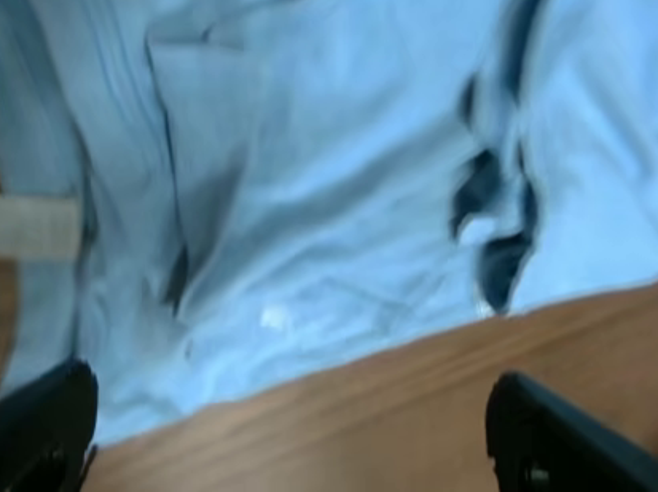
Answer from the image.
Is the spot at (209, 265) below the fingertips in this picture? No.
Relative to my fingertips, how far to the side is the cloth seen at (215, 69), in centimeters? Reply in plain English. Seen from the wrist camera, the cloth seen at (215, 69) is offset from the fingertips by 3.2 cm left.
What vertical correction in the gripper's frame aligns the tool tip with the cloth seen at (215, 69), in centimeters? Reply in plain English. The up/down offset of the cloth seen at (215, 69) from the tool axis, in the gripper frame, is 3.0 cm up.
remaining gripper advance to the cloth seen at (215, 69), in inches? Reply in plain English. In the gripper's forward direction, the gap from the tips to the cloth seen at (215, 69) measures 5.5 in.
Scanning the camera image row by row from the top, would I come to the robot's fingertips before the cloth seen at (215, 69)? No.
